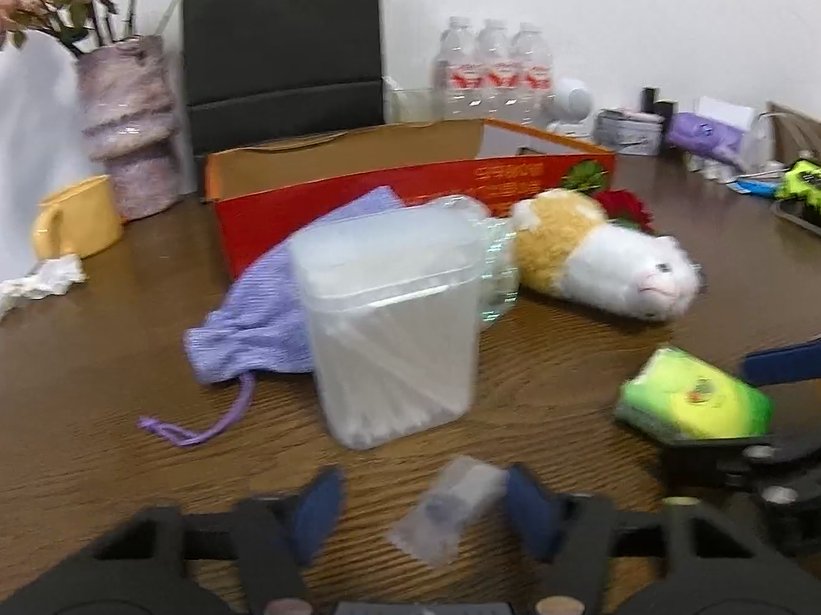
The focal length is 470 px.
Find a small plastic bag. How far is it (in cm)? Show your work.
Pixel: (467, 487)
Edges: (426, 490), (470, 524)
Apparent size = sqrt((470 - 426)^2 + (524 - 490)^2) = 56 px
Actual size: about 2.0 cm
Distance from the camera = focal length * actual size / apparent size = 470 * 2.0 / 56 = 16.8 cm
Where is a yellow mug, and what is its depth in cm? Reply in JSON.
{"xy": [77, 220], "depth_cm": 38.2}
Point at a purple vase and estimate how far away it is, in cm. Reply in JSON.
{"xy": [129, 105], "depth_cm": 40.5}
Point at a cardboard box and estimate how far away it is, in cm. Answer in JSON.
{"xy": [484, 167], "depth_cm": 31.0}
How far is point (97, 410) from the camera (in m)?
0.21
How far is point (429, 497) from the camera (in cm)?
16.0
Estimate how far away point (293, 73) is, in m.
0.47
